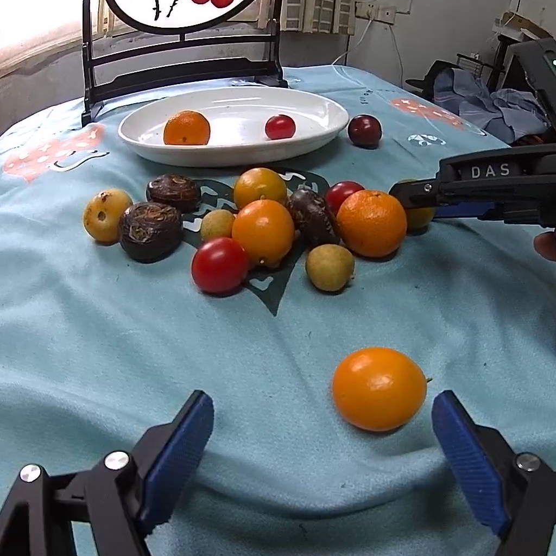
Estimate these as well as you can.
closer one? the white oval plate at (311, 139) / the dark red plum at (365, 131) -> The white oval plate is in front.
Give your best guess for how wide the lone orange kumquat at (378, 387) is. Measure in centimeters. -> 3.8 cm or so.
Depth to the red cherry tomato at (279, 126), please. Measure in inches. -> I'd estimate 11.7 in.
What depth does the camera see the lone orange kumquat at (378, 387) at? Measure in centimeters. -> I'd say 12.1 cm.
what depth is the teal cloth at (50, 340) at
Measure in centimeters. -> 13.8 cm, roughly.
